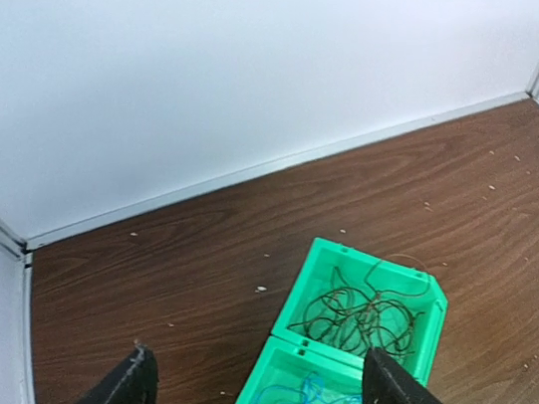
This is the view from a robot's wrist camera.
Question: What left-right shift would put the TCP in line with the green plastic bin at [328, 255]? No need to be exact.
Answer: right by 8 cm

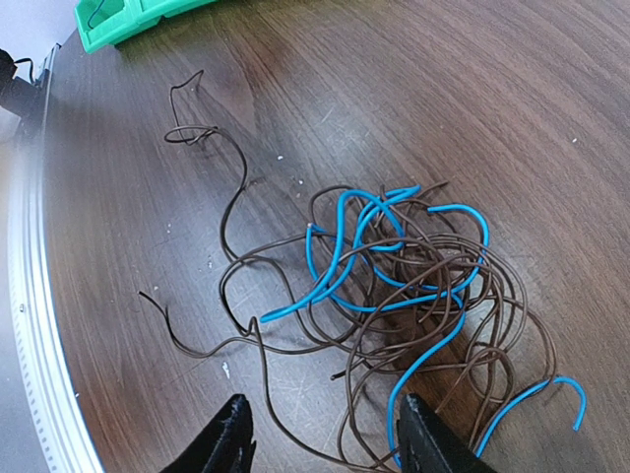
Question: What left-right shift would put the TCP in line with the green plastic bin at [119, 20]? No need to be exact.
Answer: left by 22 cm

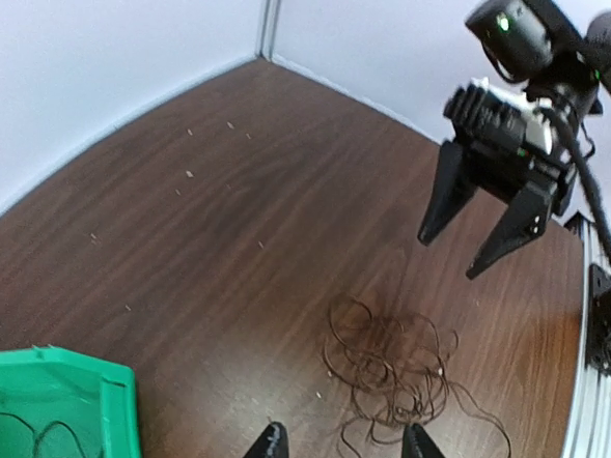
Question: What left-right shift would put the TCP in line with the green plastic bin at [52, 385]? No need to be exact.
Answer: left by 23 cm

